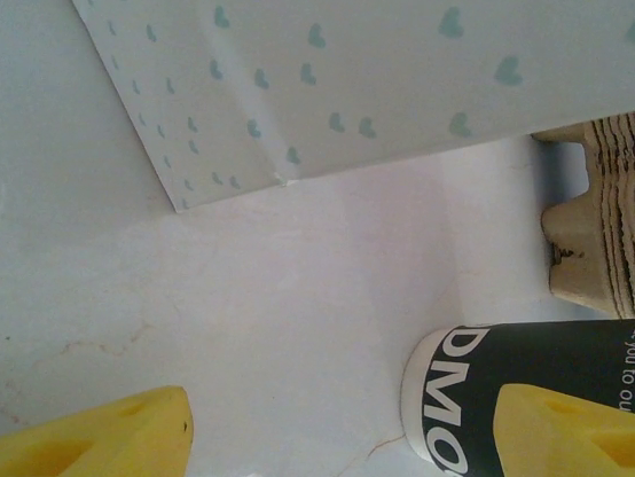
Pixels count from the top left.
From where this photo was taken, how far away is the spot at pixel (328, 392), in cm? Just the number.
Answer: 16.5
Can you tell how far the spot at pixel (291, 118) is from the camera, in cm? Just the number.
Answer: 7.7
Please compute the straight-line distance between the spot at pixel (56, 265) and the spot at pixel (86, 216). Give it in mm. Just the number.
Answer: 14
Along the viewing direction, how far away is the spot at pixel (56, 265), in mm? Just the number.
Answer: 111
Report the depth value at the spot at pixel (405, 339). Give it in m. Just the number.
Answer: 0.195
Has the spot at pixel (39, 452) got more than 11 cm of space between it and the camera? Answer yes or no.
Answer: no
